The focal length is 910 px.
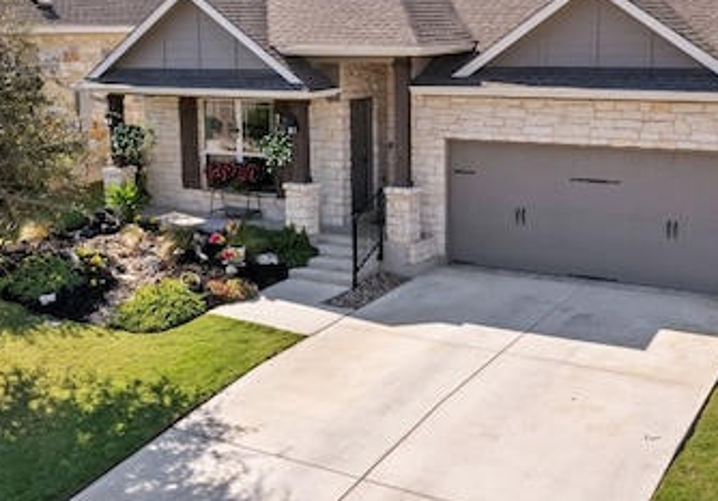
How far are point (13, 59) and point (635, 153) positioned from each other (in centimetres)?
880

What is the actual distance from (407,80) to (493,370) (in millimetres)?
5870

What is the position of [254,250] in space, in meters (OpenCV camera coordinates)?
(-1.71, -0.01, 15.15)

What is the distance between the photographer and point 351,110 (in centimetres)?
1611

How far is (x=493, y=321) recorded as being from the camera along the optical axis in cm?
1275

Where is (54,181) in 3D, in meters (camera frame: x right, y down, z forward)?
(-3.75, -0.86, 11.33)

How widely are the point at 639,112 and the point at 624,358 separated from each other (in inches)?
160

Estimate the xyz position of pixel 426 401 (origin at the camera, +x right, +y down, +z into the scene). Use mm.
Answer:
(759, 1666, 10334)

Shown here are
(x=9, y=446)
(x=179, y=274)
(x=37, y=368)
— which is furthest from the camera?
(x=179, y=274)

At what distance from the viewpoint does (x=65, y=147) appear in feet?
37.3

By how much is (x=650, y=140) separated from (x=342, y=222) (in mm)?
5529

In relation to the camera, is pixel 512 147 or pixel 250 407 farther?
pixel 512 147

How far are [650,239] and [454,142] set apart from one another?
3528mm

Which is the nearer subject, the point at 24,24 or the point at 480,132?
the point at 24,24

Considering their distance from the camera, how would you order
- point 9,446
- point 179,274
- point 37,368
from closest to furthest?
point 9,446 → point 37,368 → point 179,274

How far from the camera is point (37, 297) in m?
13.7

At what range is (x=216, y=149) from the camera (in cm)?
1771

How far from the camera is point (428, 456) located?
360 inches

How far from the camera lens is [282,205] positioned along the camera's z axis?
16983mm

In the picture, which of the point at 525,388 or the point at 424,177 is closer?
the point at 525,388

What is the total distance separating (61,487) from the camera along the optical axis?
9049 mm

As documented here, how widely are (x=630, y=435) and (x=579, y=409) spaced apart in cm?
73

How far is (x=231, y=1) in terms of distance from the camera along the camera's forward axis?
54.2 feet
